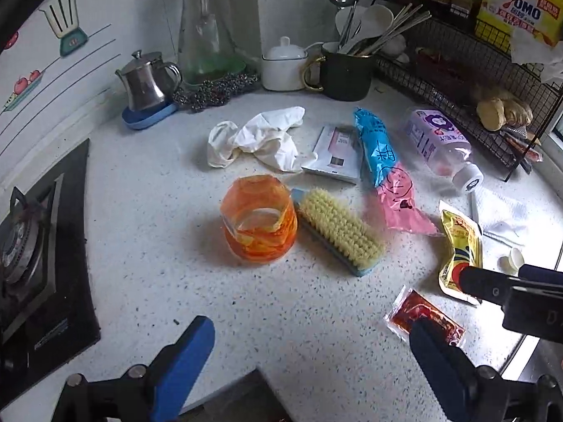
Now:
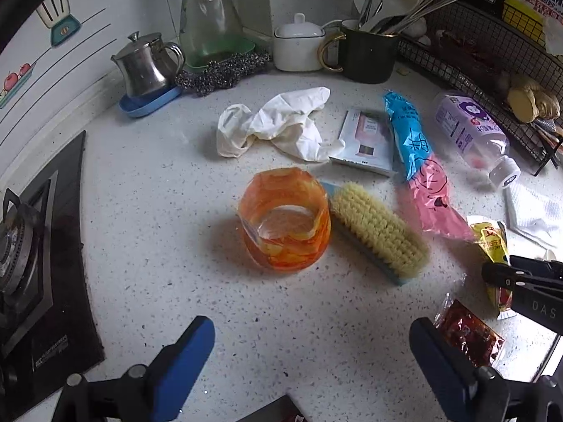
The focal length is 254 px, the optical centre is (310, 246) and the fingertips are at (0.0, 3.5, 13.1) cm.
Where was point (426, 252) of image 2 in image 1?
[382, 246]
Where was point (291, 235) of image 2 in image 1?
[260, 227]
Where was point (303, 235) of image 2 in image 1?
[270, 227]
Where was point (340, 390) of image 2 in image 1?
[304, 366]
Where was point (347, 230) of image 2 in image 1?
[312, 228]
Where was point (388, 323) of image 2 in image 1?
[348, 308]
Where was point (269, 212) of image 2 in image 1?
[249, 213]
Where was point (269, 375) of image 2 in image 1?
[242, 351]
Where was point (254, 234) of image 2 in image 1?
[232, 228]
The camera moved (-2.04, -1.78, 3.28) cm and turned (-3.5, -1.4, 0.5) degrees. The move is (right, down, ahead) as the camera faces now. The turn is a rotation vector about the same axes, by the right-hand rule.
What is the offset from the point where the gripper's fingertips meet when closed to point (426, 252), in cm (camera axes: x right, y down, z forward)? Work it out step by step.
Same point in image 1: (382, 246)
Lens distortion: too large to triangulate
Depth by eye ~ 17.4 cm
Right of the camera ~ 8.6 cm
Down from the camera ~ 0.4 cm
Offset = (right, down, depth) - fingertips = (8.6, 0.4, 17.4) - (0.0, 3.5, 13.1) = (8.6, -3.1, 4.3) cm
Between the fingers? no
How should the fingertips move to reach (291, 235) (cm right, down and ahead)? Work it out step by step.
Same point in image 1: (260, 227)
Lens distortion: small
Without the rotation = (260, 227) rotated by (3.5, 1.4, -0.5) degrees = (266, 212)
Disparity in x = 266 - 291 = -25 px
Pixels from centre = 266 - 310 = -44 px
Depth = (focal length * move right - pixels from centre * move ahead) / disparity = (254 * (-2.04) - (-44) * 3.28) / (-25) = (-518.16 - (-144.32)) / (-25) = -373.84 / (-25) = 15.0 cm
Right of the camera = (x - centre x) * depth / focal length = (291 - 310) * 15.0 / 254 = -1.1 cm
Down from the camera = (y - centre y) * depth / focal length = (235 - 246) * 15.0 / 254 = -0.6 cm
Offset = (right, down, depth) - fingertips = (-1.1, -0.6, 15.0) - (0.0, 3.5, 13.1) = (-1.1, -4.1, 1.9) cm
Between the fingers? no
